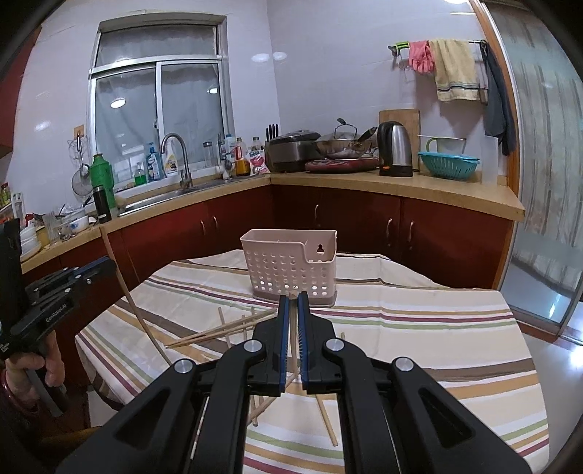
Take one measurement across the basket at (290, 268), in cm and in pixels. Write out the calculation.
True size ~ 18.5 cm
Edge pixels: (247, 268), (336, 268)
Size in the image = 336 - 247 = 89 px
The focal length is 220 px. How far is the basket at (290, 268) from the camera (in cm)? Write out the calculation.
Distance from the camera = focal length * true size / size in the image = 220 * 18.5 / 89 = 45.7 cm
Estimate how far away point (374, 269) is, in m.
0.575
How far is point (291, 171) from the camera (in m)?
1.244
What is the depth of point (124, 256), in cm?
75.5
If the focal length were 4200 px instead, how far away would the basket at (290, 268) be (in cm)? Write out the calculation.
Distance from the camera = focal length * true size / size in the image = 4200 * 18.5 / 89 = 873.0 cm
